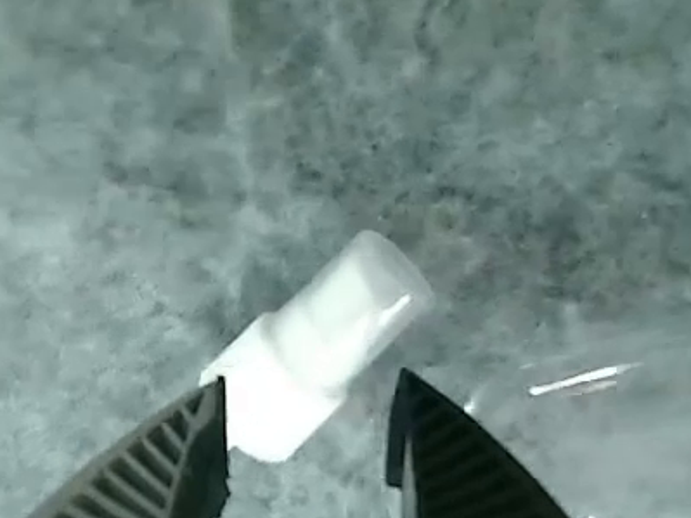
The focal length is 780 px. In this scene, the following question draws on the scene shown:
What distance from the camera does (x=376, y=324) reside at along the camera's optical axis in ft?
0.493

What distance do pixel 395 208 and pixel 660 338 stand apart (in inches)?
2.37

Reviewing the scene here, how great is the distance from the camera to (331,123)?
153mm

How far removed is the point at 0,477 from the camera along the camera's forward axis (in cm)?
17.9

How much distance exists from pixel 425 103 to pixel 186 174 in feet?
0.161

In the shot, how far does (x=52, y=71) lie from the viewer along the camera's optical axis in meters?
0.154

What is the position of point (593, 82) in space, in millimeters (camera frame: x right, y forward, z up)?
(45, 149, 32)

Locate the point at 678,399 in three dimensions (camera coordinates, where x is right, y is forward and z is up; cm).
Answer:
(6.9, 16.5, -2.9)

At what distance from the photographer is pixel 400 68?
0.492 feet

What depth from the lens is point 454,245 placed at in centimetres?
15.8

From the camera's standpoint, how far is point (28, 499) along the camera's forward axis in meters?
0.180

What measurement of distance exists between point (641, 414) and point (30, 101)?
0.141 meters

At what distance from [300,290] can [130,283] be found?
0.036 meters

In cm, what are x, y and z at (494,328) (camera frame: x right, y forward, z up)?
(3.1, 16.3, -1.4)

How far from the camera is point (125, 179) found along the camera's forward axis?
158 mm

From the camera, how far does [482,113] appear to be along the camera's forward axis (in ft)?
0.497

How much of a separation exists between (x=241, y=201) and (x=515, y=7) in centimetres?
6.3

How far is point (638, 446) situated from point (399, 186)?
76mm
